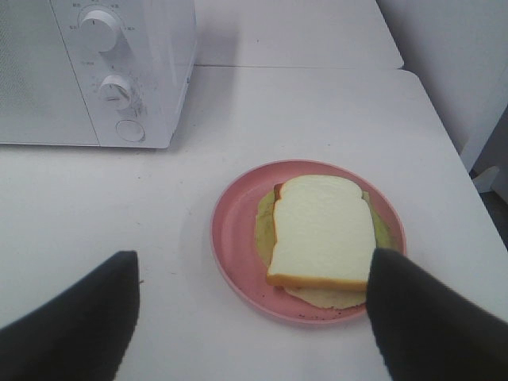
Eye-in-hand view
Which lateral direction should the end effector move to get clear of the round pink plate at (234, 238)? Right.
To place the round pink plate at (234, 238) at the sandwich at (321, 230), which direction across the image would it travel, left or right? Right.
